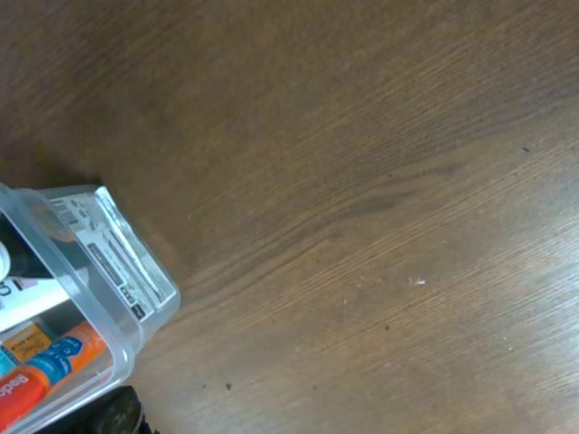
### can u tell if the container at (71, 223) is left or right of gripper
left

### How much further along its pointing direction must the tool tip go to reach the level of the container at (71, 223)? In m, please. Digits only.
0.175

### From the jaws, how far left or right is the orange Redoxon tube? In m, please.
left 0.211

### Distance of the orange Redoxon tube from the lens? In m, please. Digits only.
0.264

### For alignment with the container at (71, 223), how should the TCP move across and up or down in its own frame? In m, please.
left 0.172, down 0.026

